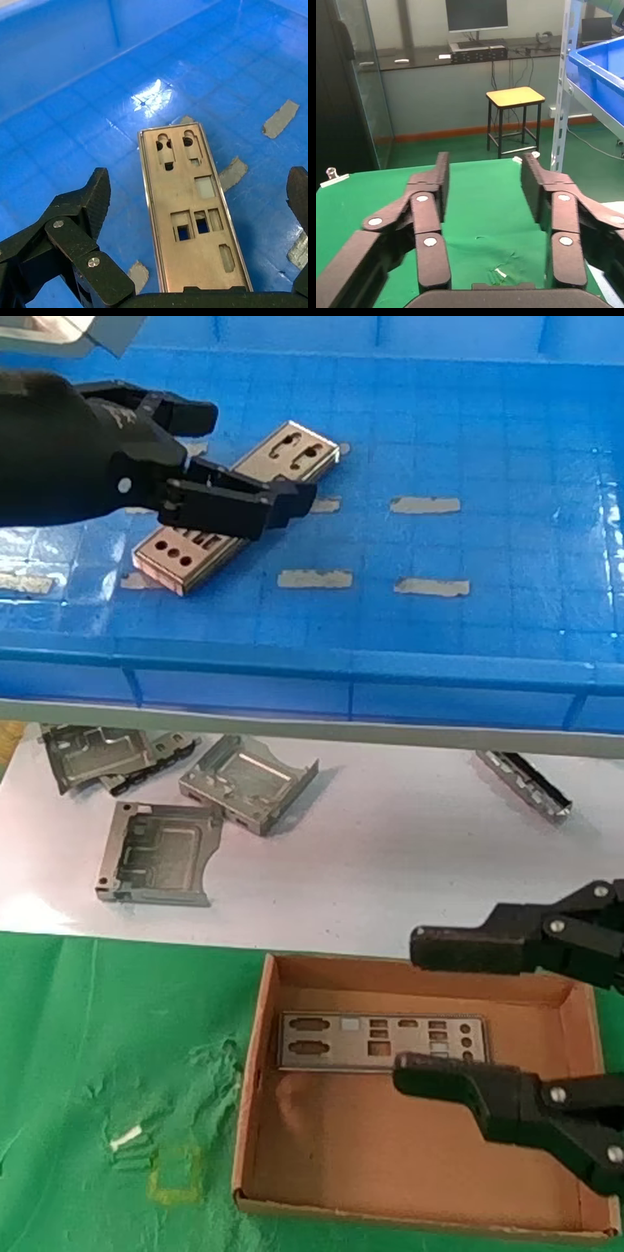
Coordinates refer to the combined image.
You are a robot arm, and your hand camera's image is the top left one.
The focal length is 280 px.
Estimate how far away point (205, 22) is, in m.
0.320
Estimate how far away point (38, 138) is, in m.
0.226
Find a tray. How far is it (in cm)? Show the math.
Location: (192, 212)
Edges: (150, 217), (226, 205)
Size in the image = √((226 − 150)² + (217 − 205)²) = 77 px
Real size ≈ 4.7 cm
Depth = focal length × real size / size in the image = 280 × 4.7 / 77 = 17.1 cm
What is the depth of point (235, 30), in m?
0.310
